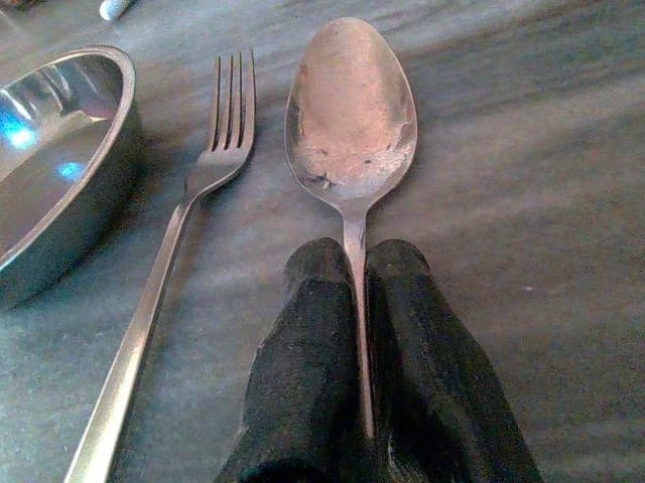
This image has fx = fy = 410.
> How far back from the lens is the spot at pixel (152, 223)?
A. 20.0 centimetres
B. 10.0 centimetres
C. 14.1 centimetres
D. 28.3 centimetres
C.
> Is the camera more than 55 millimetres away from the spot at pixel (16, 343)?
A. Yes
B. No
A.
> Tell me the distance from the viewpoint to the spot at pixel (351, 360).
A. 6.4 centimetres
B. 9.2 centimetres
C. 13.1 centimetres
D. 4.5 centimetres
A.
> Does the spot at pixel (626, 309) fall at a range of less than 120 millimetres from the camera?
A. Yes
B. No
A.
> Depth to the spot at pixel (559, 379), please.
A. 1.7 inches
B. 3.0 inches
B.
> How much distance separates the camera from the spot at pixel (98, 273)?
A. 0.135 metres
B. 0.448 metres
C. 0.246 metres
A.
